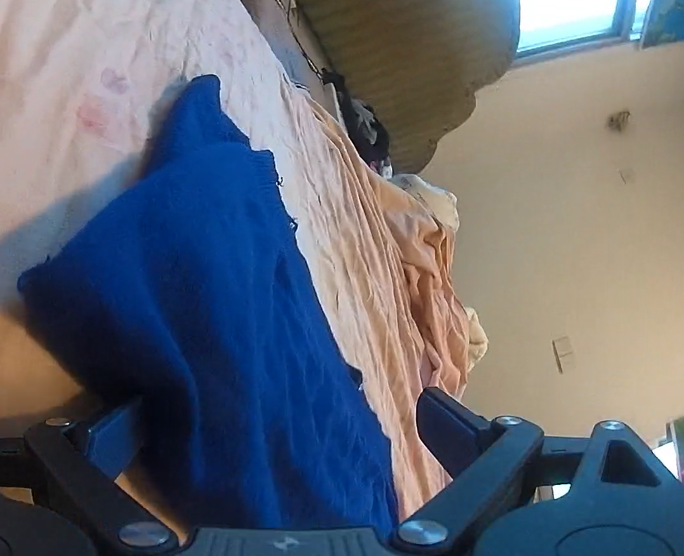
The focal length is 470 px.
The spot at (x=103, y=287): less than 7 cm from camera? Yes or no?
No.
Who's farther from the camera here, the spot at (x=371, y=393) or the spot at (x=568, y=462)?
The spot at (x=371, y=393).
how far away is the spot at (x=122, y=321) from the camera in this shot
About 12.4 cm.
